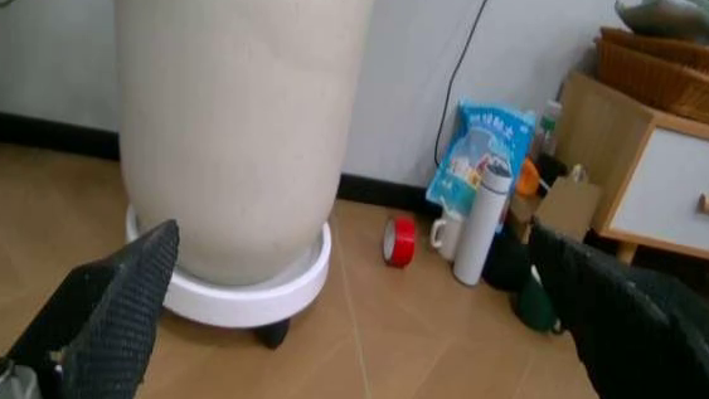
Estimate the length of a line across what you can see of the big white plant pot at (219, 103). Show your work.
Actual span: about 33.8 cm
Edge pixels: (121, 103), (351, 103)
Span in pixels = 351 - 121 = 230 px
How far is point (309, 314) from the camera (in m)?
0.816
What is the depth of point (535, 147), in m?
1.090
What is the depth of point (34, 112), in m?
1.043
